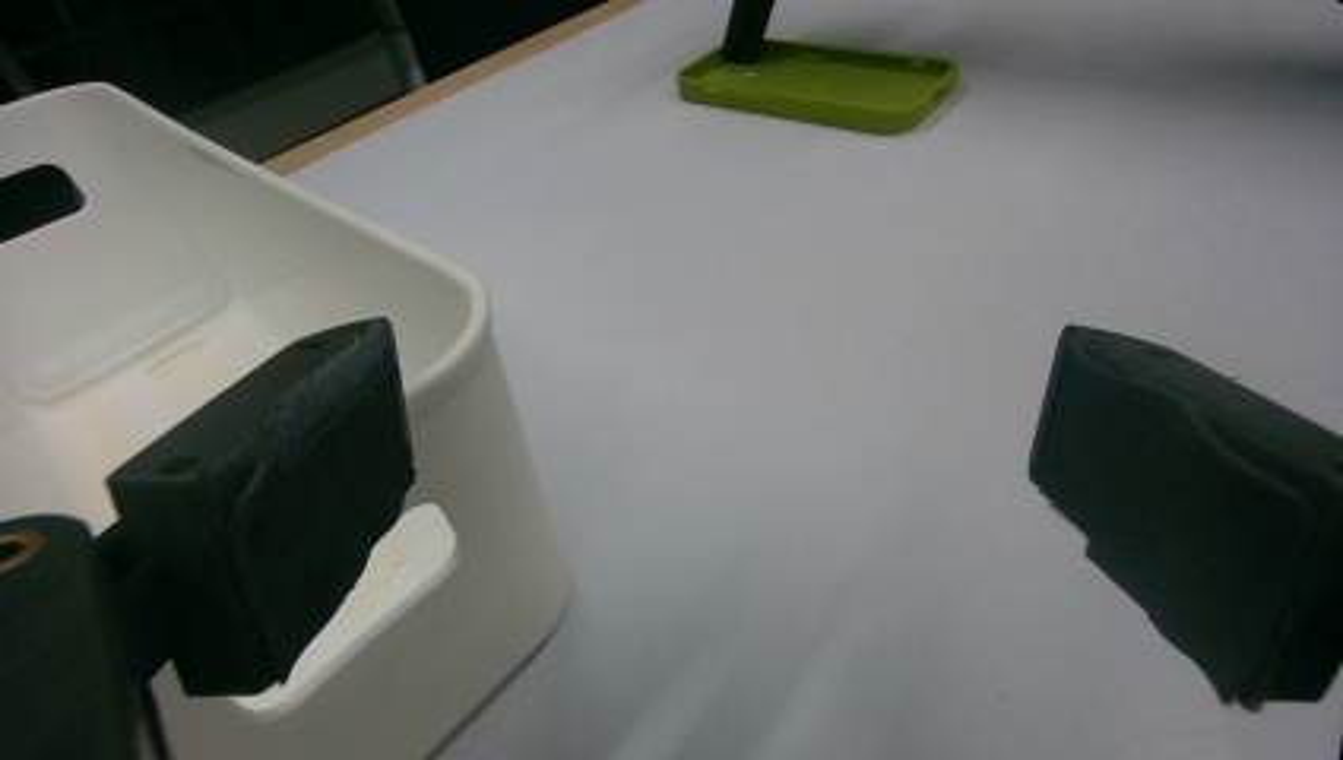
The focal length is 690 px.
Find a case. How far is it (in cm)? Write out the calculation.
Pixel: (825, 87)
Edges: (683, 70), (941, 99)
Apparent size = sqrt((941 - 683)^2 + (99 - 70)^2) = 260 px
Real size: about 15.7 cm
Distance from the camera = focal length * real size / apparent size = 690 * 15.7 / 260 = 41.7 cm
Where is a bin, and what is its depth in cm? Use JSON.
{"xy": [429, 286], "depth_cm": 13.7}
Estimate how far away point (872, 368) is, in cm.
22.9
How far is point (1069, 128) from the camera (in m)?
0.33
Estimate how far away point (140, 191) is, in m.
0.27
